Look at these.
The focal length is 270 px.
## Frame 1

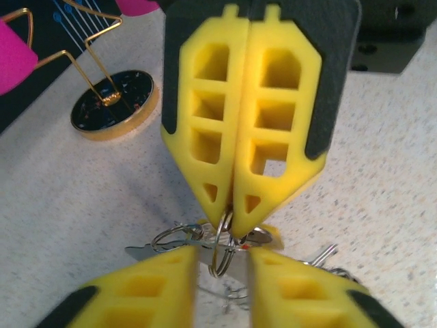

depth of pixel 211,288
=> 255 mm.
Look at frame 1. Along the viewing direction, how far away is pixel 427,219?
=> 242 mm.
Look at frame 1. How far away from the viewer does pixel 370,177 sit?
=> 278 mm.
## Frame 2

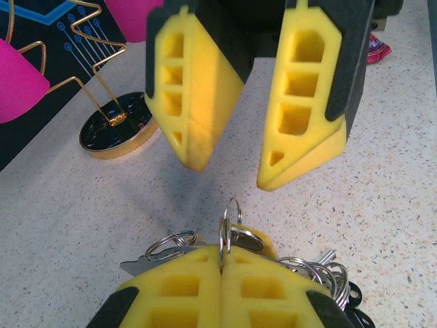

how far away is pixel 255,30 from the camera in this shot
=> 136 mm.
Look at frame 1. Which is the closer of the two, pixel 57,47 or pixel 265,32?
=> Pixel 265,32.
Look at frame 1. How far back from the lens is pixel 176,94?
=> 81 mm.
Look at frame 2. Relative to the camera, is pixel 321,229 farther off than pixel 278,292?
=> Yes.
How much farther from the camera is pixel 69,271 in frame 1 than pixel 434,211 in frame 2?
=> 55 mm.
